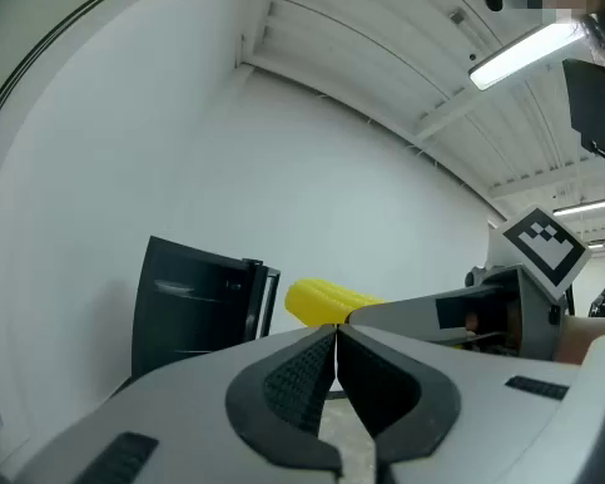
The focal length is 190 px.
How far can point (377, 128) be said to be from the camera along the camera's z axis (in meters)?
1.771

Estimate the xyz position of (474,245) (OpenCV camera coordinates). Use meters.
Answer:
(2.416, 0.082, 2.032)

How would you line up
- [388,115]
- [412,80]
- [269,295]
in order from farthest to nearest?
[388,115] > [412,80] > [269,295]

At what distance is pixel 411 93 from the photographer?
4.537 feet

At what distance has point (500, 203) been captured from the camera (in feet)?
7.105

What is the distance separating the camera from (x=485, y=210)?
221.6 cm

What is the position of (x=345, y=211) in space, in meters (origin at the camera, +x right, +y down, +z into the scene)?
(0.356, -0.260, 1.551)

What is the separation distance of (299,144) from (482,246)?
9.753 feet

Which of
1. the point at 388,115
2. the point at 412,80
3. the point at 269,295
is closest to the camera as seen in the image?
the point at 269,295

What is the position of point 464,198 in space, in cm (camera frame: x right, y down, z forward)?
(229.5, -60.6, 206.7)

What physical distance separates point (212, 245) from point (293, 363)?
52.73 inches

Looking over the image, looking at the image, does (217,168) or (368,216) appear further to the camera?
(368,216)

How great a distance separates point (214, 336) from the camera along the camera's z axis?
2.531 ft

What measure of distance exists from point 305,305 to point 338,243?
1.368m

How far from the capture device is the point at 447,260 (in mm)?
1839

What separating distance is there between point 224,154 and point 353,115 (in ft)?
4.470

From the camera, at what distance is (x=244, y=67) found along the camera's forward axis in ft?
4.650

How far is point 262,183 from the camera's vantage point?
1.400m

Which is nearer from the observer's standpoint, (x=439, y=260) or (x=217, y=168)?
(x=217, y=168)

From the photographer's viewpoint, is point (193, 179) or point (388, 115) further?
point (388, 115)

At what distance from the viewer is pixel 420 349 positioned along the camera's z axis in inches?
2.65

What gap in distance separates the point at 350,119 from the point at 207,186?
1.501 meters

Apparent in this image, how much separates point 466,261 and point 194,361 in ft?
9.516
